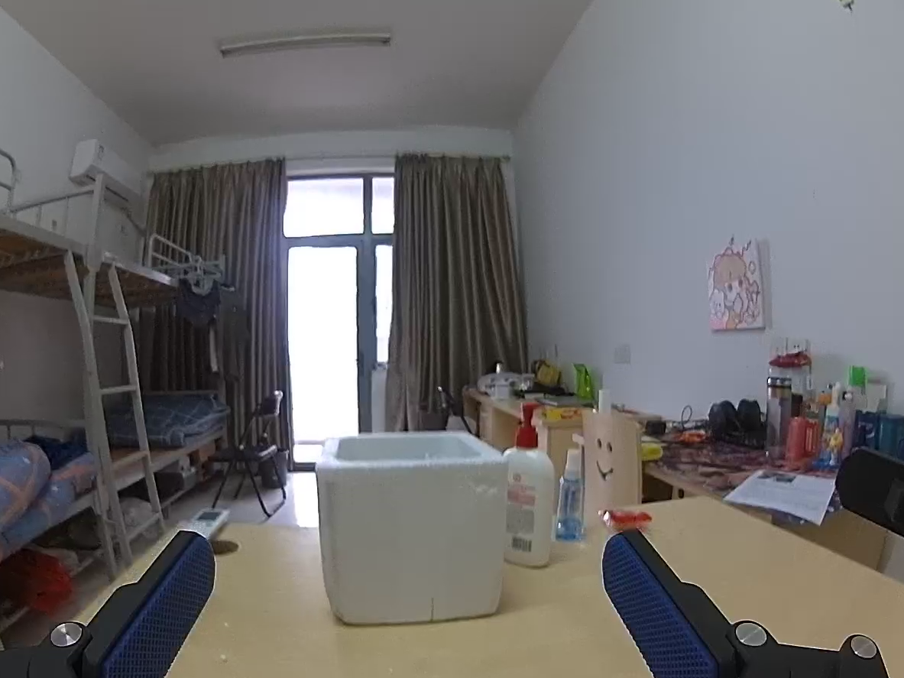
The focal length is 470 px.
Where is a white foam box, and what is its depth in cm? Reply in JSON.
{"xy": [409, 507], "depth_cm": 40.9}
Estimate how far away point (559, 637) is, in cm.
38.0
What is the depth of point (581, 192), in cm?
257.6
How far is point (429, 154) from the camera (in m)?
3.806
